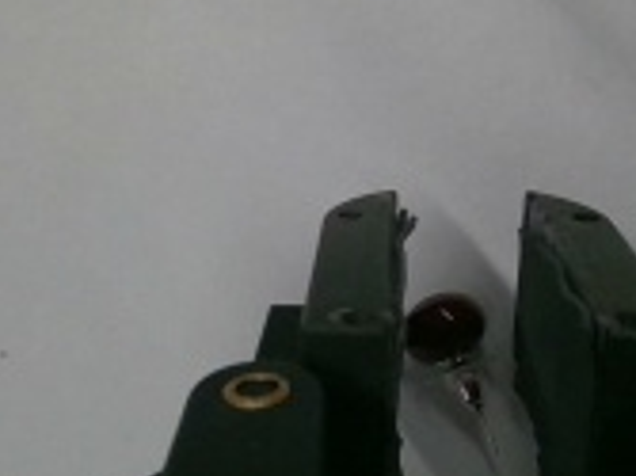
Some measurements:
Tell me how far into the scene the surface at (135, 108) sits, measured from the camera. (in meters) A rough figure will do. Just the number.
0.14
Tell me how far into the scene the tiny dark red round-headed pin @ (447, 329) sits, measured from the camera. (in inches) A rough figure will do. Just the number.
4
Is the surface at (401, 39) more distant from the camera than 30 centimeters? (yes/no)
No
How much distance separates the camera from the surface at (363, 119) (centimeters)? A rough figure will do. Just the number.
13
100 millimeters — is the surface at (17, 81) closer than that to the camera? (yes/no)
No
